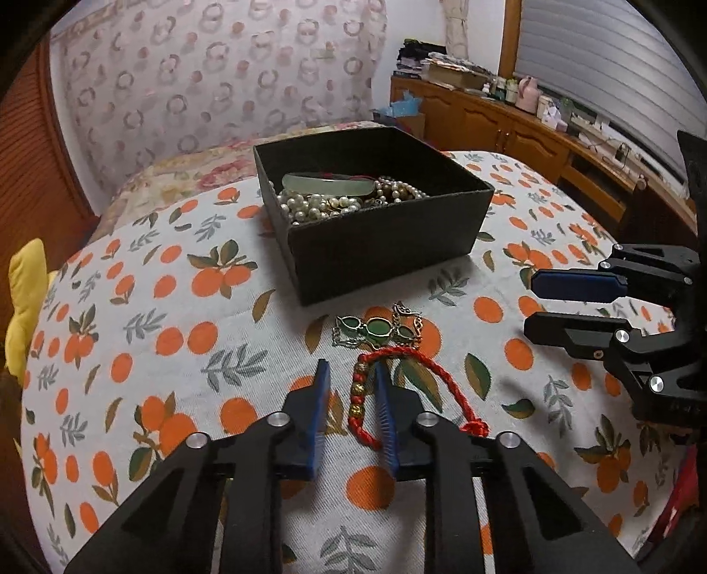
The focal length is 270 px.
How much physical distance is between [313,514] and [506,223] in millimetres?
269

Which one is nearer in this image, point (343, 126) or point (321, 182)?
point (321, 182)

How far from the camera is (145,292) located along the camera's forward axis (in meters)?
0.16

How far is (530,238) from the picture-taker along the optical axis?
211 millimetres

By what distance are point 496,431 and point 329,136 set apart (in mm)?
241

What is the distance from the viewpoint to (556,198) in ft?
0.92

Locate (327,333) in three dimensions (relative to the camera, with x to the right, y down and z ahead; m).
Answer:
(-0.014, 0.018, 0.147)

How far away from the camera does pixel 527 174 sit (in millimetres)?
317

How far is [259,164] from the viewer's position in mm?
159

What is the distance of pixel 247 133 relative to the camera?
158.4 centimetres

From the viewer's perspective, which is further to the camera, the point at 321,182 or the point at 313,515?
the point at 321,182

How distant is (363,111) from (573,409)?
229.0 centimetres

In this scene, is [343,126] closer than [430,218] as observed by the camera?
No

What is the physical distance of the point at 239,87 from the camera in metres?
1.29

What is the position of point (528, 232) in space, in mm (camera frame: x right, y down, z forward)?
(169, -66, 218)

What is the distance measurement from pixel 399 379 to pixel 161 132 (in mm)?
2107

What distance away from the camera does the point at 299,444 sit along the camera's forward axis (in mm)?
72
